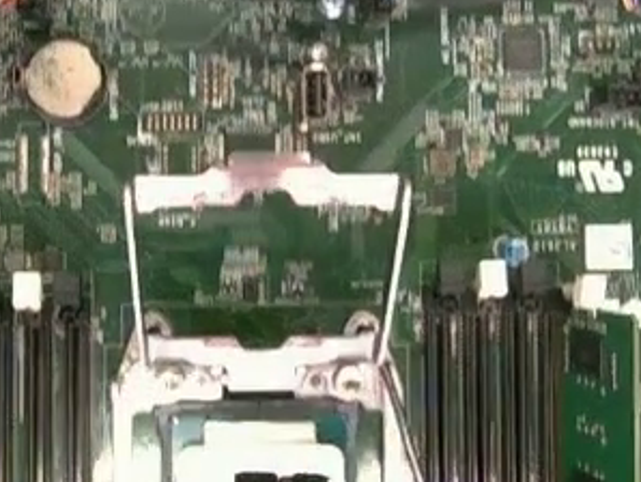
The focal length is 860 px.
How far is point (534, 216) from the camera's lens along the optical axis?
23.5 cm

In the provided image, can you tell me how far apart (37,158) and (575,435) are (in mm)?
154

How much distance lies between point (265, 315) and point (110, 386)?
44mm

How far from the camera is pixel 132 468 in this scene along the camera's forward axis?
0.726 ft

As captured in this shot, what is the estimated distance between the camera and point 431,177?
23.2 cm

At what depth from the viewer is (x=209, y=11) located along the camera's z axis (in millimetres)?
223

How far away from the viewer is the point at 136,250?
0.714 ft

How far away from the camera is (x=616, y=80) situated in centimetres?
23.7

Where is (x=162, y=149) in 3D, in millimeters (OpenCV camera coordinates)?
(-42, -24, 223)

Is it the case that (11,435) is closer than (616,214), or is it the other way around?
(11,435)

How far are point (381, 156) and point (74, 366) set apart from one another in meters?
0.098

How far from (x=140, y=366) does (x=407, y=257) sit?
2.97 inches

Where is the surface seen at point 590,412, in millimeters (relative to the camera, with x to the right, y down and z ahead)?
(65, 41, 218)

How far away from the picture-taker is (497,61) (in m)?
0.233

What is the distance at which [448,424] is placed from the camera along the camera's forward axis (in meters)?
0.231

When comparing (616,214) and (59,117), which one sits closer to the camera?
(59,117)

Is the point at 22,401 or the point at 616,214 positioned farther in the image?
the point at 616,214

